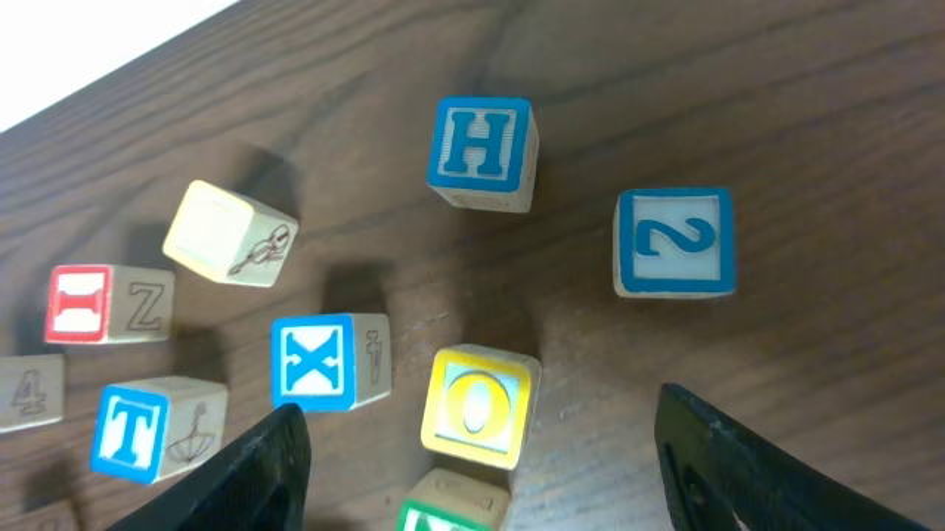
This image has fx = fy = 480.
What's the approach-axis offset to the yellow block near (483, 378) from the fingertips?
45mm from the fingertips.

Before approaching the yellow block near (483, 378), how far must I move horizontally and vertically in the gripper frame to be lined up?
The gripper should go 5mm to the right and 20mm down.

